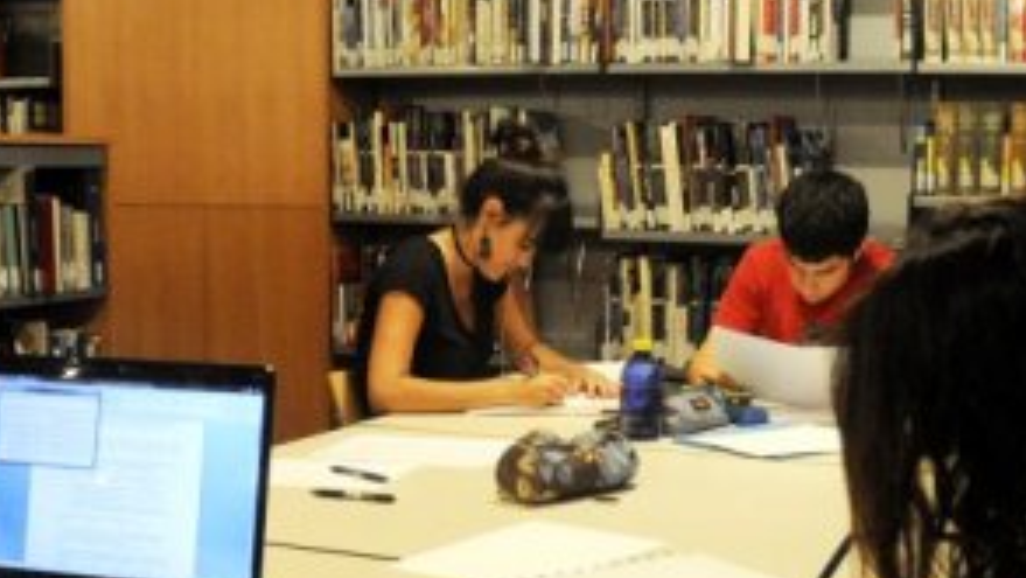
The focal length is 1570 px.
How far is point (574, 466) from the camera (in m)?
2.381
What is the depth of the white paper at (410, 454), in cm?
276.7
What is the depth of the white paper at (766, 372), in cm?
319.3
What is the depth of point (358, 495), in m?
2.393
